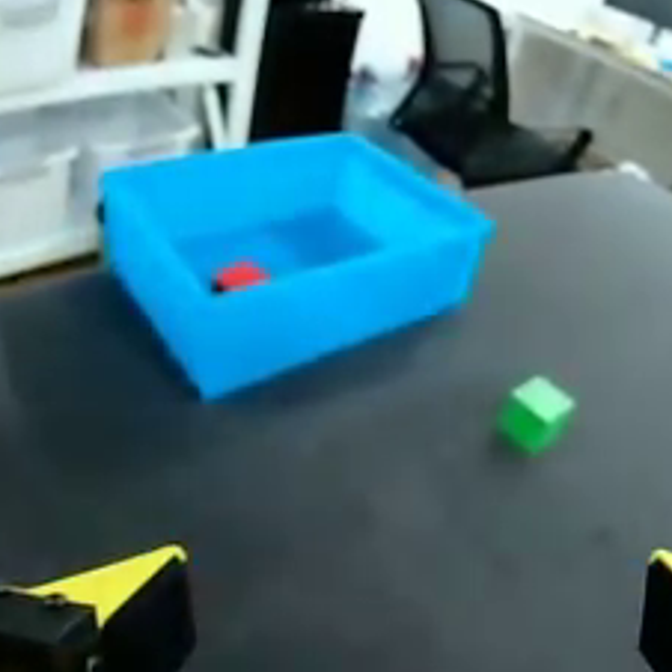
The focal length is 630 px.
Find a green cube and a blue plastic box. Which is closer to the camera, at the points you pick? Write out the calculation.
Green cube: at (539, 405), depth ≈ 36.3 cm
Blue plastic box: at (254, 203), depth ≈ 47.7 cm
Comparison: 36.3 < 47.7
Closer: green cube
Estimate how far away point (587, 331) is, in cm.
49.8
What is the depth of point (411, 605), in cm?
26.9
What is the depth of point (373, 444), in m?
0.345
